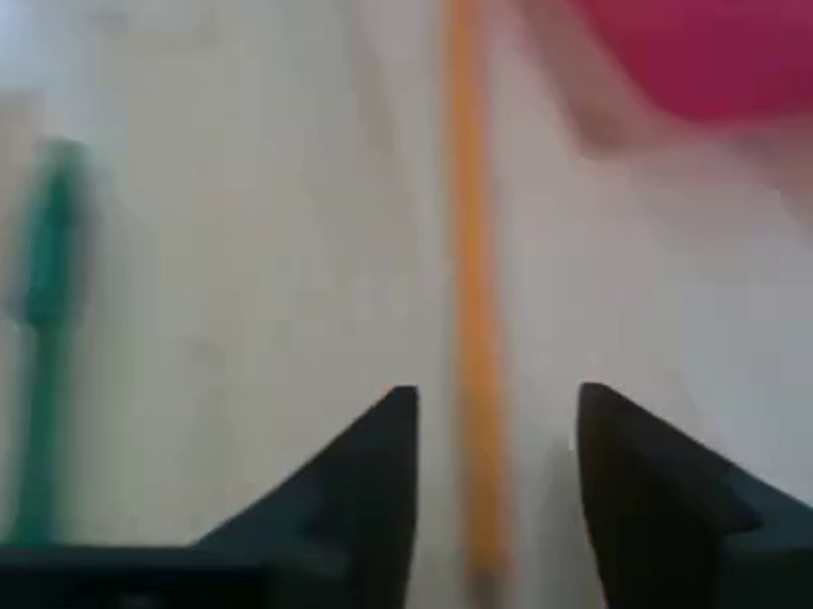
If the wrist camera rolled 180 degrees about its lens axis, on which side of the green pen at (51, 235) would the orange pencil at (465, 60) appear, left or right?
left
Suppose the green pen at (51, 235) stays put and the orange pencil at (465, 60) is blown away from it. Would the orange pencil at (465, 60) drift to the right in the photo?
yes
